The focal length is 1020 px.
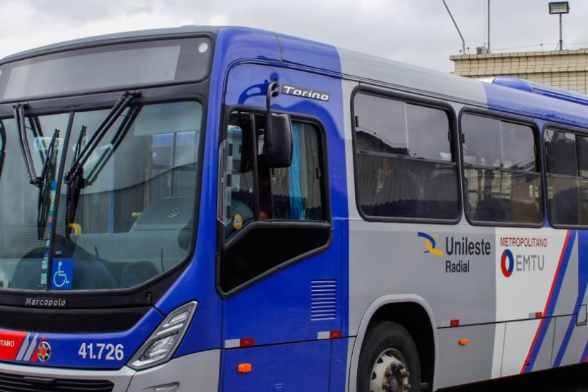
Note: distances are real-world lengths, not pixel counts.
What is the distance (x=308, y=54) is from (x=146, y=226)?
194 centimetres

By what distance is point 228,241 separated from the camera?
6899mm

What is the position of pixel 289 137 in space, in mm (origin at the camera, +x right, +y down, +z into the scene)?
(-33, -392, 6932)

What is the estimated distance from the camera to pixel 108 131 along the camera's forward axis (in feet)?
23.7

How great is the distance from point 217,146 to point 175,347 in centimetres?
135

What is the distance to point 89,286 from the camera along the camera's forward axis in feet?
22.8

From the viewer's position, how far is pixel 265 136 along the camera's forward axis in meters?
7.00

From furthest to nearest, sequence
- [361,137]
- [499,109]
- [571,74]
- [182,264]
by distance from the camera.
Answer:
[571,74] > [499,109] > [361,137] > [182,264]

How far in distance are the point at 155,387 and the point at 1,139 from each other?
2.51 m

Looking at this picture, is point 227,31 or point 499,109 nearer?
point 227,31

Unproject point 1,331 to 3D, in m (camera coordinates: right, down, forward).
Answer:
(-2.04, 0.95, 7.29)

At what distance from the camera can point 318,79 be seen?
7.91 meters

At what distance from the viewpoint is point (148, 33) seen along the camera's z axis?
7.40m

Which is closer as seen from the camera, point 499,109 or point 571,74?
point 499,109

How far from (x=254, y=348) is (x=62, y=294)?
1345 millimetres

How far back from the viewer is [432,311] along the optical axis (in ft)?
28.8

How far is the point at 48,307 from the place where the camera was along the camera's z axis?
277 inches

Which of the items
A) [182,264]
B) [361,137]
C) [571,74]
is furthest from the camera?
[571,74]

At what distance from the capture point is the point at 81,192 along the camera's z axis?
7.16 metres

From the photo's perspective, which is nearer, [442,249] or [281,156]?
[281,156]

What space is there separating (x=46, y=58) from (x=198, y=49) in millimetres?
1413

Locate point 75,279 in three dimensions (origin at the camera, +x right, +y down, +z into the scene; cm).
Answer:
(-147, 56, 701)

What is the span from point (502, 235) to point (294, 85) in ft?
10.5
